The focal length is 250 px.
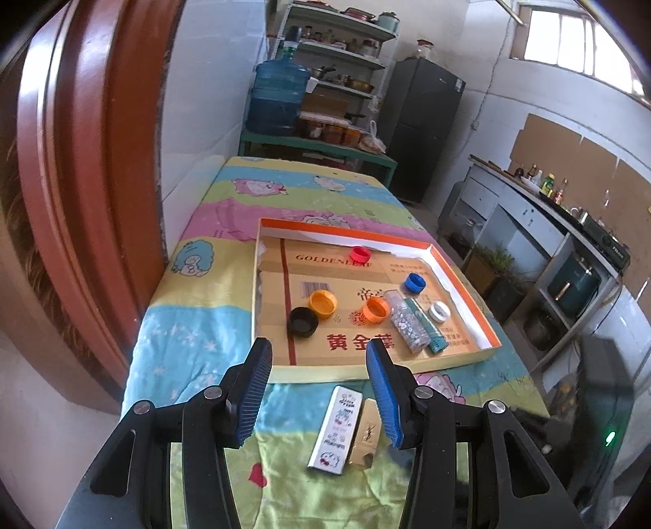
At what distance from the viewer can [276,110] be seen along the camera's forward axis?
38.83 inches

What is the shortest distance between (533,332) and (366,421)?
138.2 cm

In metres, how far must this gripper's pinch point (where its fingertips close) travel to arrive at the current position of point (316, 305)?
0.14

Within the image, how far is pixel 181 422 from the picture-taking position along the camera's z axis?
6.2 cm

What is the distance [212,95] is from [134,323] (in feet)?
1.29

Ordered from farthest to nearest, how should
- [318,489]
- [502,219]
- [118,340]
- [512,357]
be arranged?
[502,219], [512,357], [118,340], [318,489]

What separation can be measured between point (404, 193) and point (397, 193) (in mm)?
82

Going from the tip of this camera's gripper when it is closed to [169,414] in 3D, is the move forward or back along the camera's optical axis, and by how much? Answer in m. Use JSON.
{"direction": "back", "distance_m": 0.066}

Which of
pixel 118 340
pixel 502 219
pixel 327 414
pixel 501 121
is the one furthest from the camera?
pixel 501 121

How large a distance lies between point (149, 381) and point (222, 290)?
0.13 m

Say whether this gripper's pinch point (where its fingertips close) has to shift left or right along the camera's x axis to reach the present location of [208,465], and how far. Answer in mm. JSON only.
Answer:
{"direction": "left", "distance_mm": 28}

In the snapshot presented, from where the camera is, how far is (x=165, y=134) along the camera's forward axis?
0.20 metres

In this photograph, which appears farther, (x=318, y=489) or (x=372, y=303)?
(x=372, y=303)

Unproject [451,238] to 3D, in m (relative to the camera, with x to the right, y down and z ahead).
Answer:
(0.951, -0.293, 1.635)

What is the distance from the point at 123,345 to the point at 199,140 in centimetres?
32.9

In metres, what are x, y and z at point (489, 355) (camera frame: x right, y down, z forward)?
(0.223, 0.101, 0.266)

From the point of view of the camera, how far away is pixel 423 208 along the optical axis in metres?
2.41

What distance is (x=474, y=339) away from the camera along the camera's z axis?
301 millimetres

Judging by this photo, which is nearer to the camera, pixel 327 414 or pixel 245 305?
pixel 327 414

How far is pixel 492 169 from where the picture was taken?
3.752 ft

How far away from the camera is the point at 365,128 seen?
1989 mm

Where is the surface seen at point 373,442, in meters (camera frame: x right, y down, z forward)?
(0.041, 0.128, 0.163)

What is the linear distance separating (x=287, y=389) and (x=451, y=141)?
2.75 metres

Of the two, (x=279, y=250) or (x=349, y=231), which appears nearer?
(x=279, y=250)

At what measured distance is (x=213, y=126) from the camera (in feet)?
1.34

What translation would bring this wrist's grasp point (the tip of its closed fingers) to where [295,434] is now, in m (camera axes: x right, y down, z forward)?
(-0.020, 0.086, 0.039)

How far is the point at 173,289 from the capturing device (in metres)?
0.25
